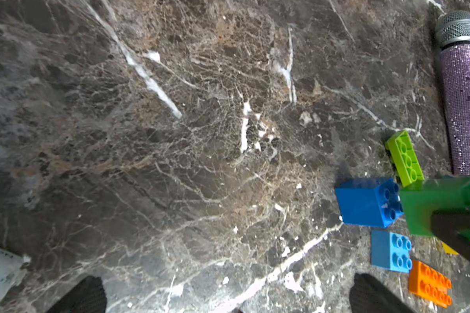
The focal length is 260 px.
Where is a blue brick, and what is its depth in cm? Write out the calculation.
Pixel: (391, 246)
Edges: (371, 251), (409, 251)
Size in the image = 409 − 371 = 38 px
True size ≈ 3.8 cm
Depth = focal length × true size / size in the image = 260 × 3.8 / 38 = 26.0 cm
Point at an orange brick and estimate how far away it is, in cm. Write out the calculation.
Pixel: (430, 284)
Edges: (425, 298), (437, 272)
Size in the image = √((437 − 425)² + (298 − 272)²) = 29 px
True size ≈ 3.1 cm
Depth = focal length × true size / size in the image = 260 × 3.1 / 29 = 27.8 cm
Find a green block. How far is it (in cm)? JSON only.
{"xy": [399, 144], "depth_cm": 30.4}
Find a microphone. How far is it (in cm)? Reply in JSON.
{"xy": [454, 31], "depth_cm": 40.1}
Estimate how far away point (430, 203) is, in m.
0.185
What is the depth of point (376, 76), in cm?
32.3
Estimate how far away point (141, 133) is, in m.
0.165
